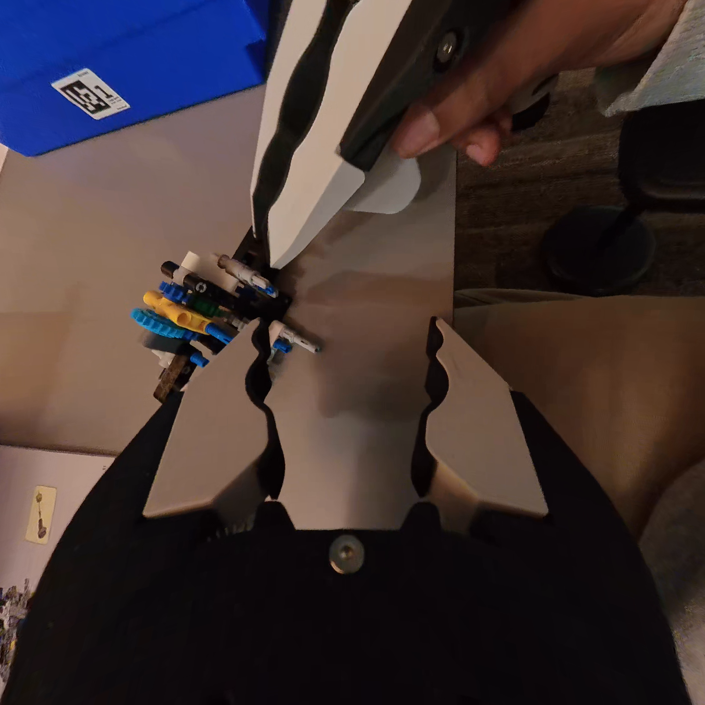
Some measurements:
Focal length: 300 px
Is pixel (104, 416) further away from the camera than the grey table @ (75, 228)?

Nope

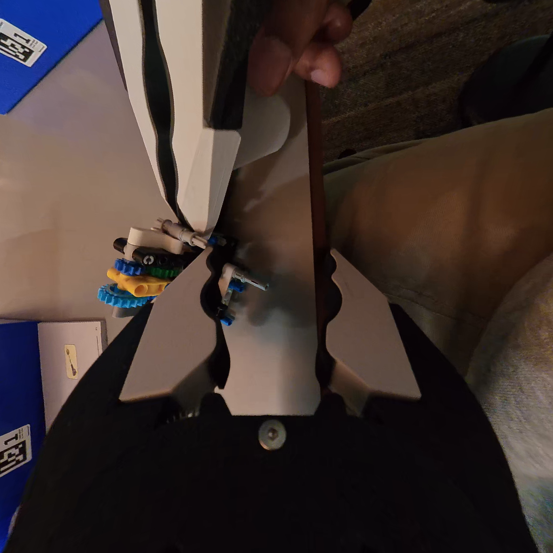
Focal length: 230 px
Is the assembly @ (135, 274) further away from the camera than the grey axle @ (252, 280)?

Nope

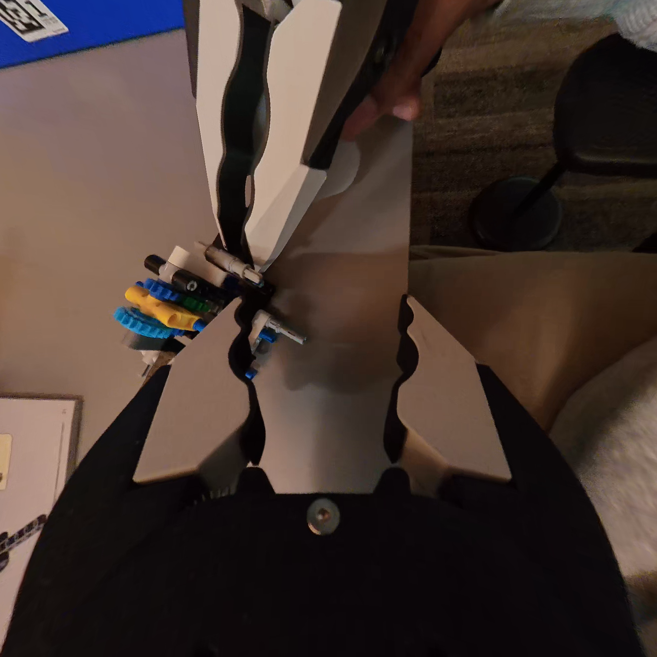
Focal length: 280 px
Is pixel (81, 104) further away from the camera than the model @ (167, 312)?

Yep

